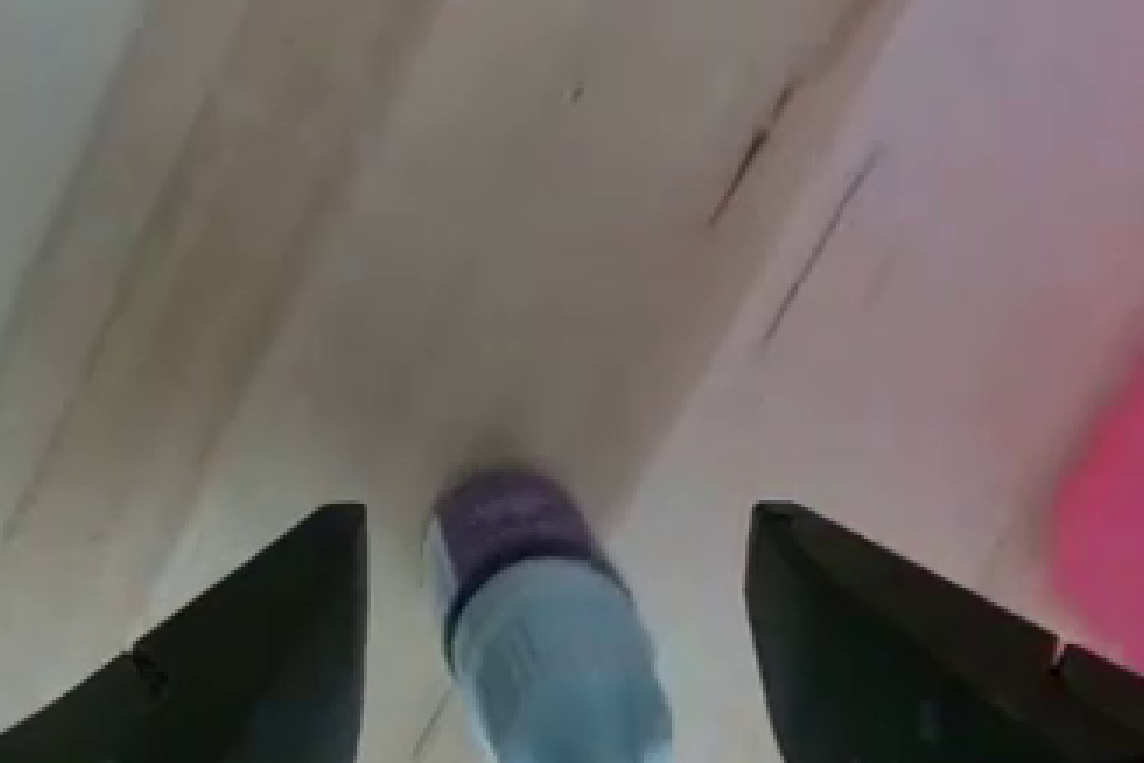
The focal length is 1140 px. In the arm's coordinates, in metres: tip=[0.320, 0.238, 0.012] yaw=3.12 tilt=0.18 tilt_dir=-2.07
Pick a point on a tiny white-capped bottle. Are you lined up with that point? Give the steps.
Tiny white-capped bottle: at (554, 659)
Spot straight below the gripper: (587, 574)
Error right in the image ≈ -0.005 m
Error up in the image ≈ -0.002 m
Image right, in the arm's axes = (cos(yaw), sin(yaw)) = (cos(3.12), sin(3.12)) = (-1.000, 0.022)
Image up, in the arm's axes = (-sin(yaw), cos(yaw)) = (-0.022, -1.000)
Move = error right × image right + error up × image up = -0.005 × (-1.000, 0.022) + (-0.002) × (-0.022, -1.000) = (0.005, 0.002) m
Target = tip + move = (0.320, 0.238) + (0.005, 0.002) = (0.325, 0.240) m
Distance to move = √(0.005² + 0.002²) = 0.005 m
Lined up (within 0.02 m)? 0.005 < 0.02, so yes
